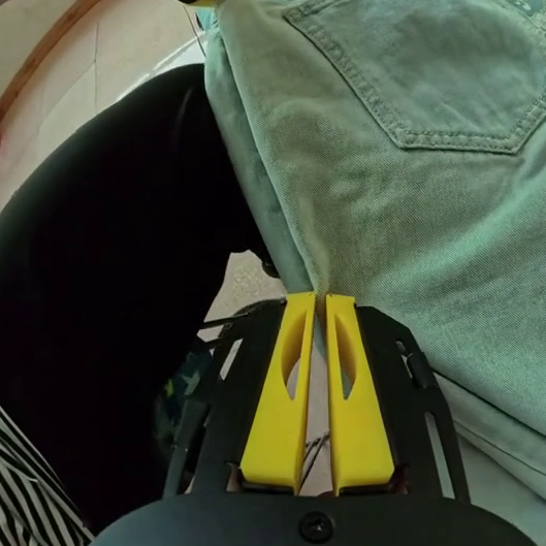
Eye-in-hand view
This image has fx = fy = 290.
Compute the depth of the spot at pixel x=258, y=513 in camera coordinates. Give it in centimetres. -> Around 4.2 centimetres.
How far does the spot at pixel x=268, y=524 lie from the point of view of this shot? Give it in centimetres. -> Looks like 4.0 centimetres.
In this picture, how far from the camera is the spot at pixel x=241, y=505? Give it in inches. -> Its depth is about 1.7 inches.
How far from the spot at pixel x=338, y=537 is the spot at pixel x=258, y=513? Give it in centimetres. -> About 1.6 centimetres apart.
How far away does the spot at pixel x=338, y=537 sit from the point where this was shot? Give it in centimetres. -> The camera is 3.7 centimetres from the spot at pixel x=338, y=537.
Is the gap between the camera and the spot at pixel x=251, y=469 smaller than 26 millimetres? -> No.
